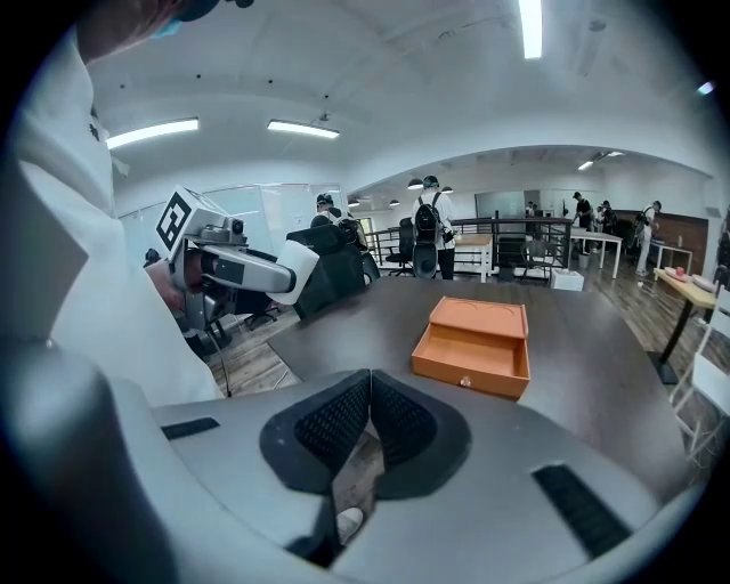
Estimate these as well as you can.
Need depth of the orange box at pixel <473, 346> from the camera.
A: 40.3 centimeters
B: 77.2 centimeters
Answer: A
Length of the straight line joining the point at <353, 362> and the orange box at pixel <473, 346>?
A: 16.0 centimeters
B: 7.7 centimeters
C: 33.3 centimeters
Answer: C
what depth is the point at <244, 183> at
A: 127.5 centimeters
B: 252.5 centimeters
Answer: B
